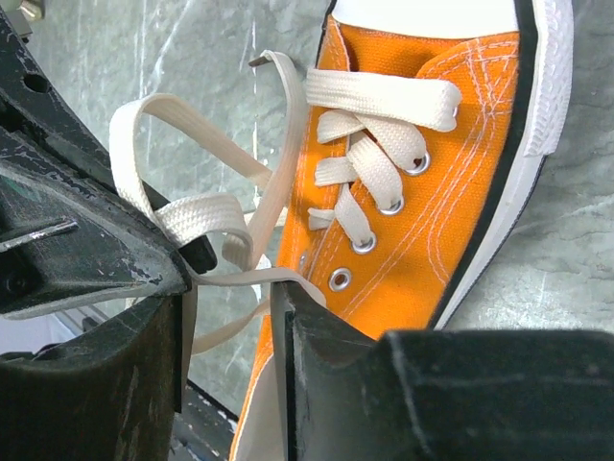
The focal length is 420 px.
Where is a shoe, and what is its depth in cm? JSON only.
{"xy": [420, 158], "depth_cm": 13.7}
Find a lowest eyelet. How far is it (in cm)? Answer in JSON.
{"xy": [342, 276], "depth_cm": 15.2}
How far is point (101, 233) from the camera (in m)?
0.107
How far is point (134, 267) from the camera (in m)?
0.107
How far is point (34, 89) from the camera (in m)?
0.131
